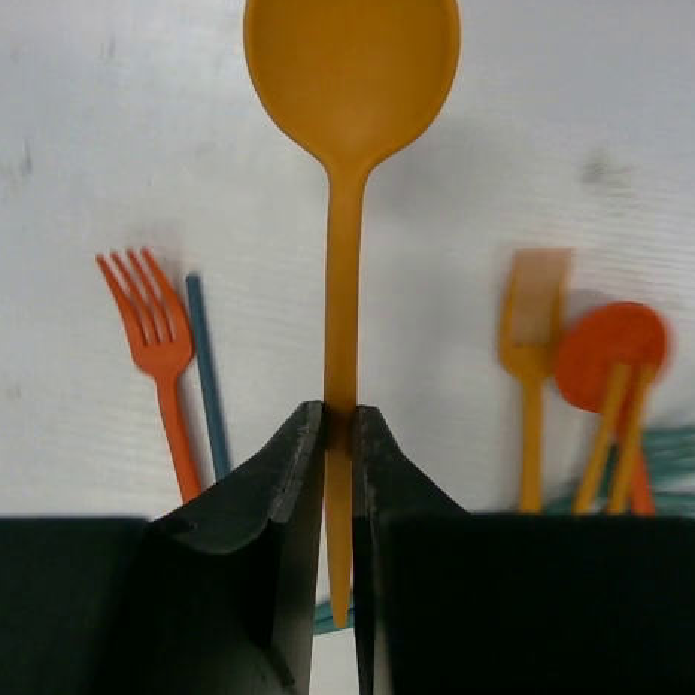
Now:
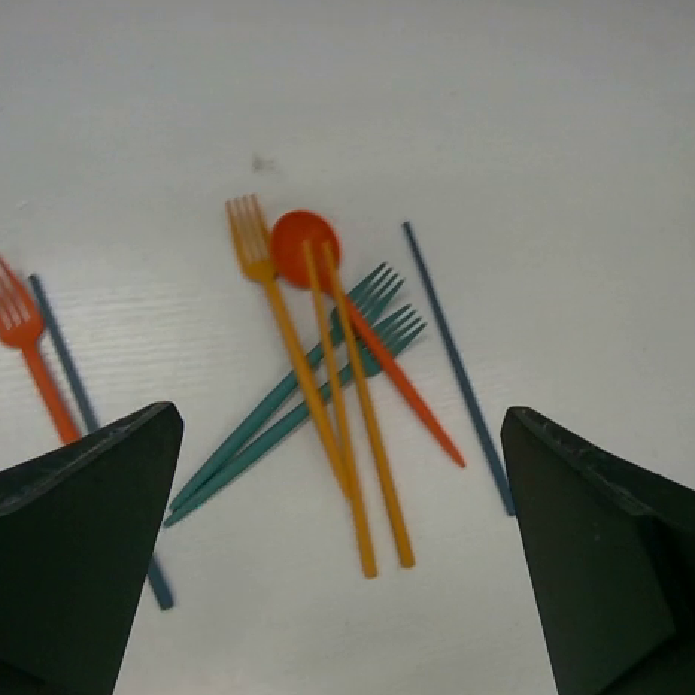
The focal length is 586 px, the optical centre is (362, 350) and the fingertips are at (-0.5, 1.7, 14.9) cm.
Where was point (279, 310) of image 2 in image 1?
[531, 421]
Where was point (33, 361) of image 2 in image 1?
[168, 401]
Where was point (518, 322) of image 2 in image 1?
out of view
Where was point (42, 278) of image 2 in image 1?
[204, 277]
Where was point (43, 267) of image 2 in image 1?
[210, 259]
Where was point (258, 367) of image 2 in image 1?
[472, 485]
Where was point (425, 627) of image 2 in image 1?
out of view
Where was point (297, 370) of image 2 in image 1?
[522, 506]
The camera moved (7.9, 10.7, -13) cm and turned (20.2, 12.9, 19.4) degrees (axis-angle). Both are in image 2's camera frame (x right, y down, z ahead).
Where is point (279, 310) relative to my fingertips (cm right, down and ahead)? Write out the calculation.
In image 1: (531, 421)
Lens distortion: small
Without the rotation = (531, 421) rotated by (-20.2, -12.9, -19.4) degrees = (456, 594)
Shift in y = 594 - 310 = 284 px
Pixels from centre = 594 - 350 = 244 px
Depth = (focal length · move down - pixels from centre · move ahead) / shift = (586 · 10.7 - 244 · (-13)) / 284 = (6270.2 - (-3172)) / 284 = 9442.2 / 284 = 33.2 cm
Right of the camera = (x - centre x) · depth / focal length = (279 - 362) · 33.2 / 586 = -4.7 cm
Down from the camera = (y - centre y) · depth / focal length = (310 - 350) · 33.2 / 586 = -2.3 cm
Offset = (right, down, depth) - fingertips = (-4.7, -2.3, 33.2) - (-0.5, 1.7, 14.9) = (-4.2, -4.0, 18.3) cm
Between the fingers? no
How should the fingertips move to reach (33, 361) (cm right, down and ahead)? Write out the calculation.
In image 1: (168, 401)
Lens distortion: small
Without the rotation = (168, 401) rotated by (-20.2, -12.9, -19.4) degrees = (47, 749)
Shift in y = 749 - 361 = 388 px
Pixels from centre = 749 - 350 = 399 px
Depth = (focal length · move down - pixels from centre · move ahead) / shift = (586 · 10.7 - 399 · (-13)) / 388 = (6270.2 - (-5187)) / 388 = 11457.2 / 388 = 29.5 cm
Right of the camera ≈ -16.7 cm
Down from the camera ≈ 0.6 cm
Offset = (right, down, depth) - fingertips = (-16.7, 0.6, 29.5) - (-0.5, 1.7, 14.9) = (-16.2, -1.1, 14.6) cm
Between the fingers? no
